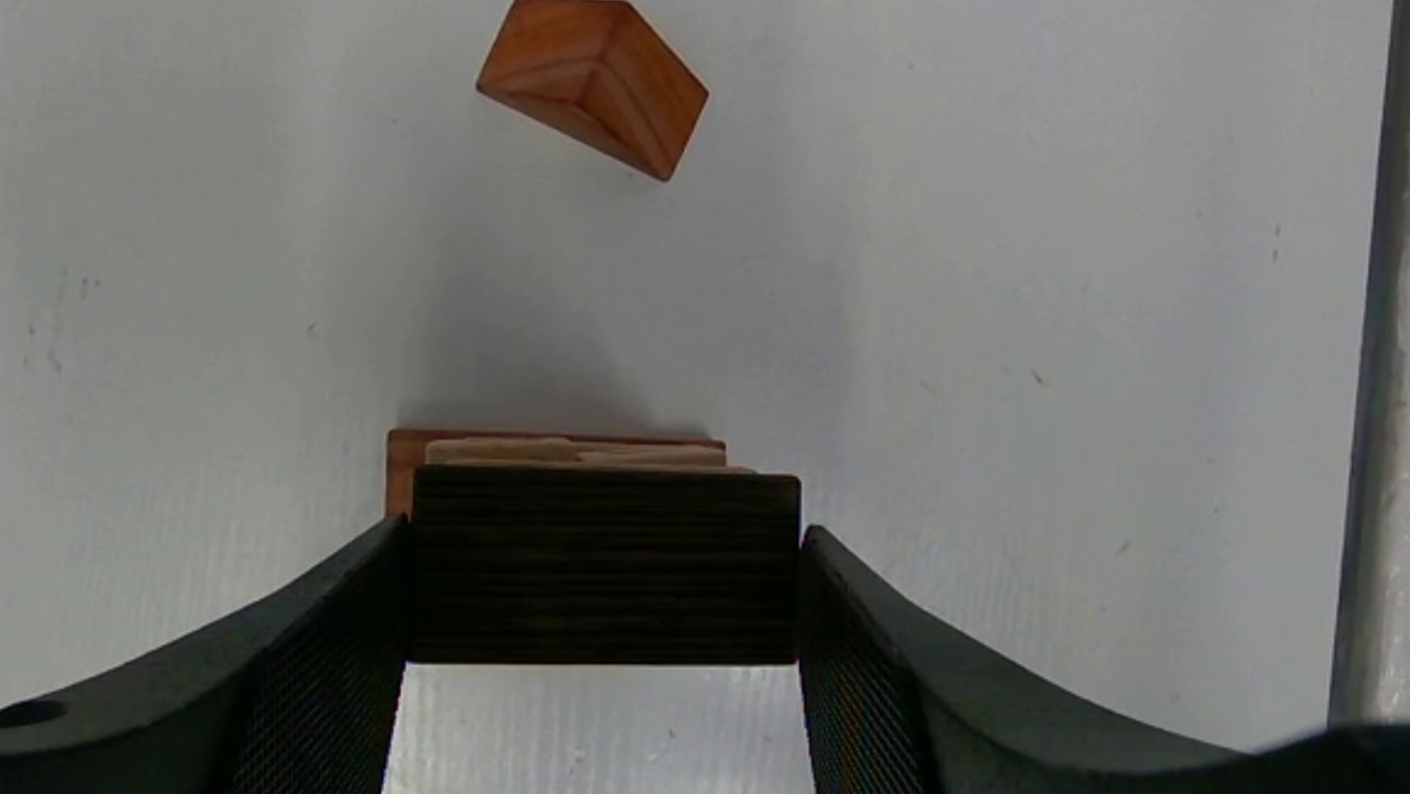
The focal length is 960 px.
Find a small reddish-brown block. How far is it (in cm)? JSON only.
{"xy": [577, 64], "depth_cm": 24.0}
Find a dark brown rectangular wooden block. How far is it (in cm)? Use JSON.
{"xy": [551, 565], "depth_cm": 14.8}
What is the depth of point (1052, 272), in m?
0.29
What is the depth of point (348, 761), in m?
0.12
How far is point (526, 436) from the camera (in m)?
0.27
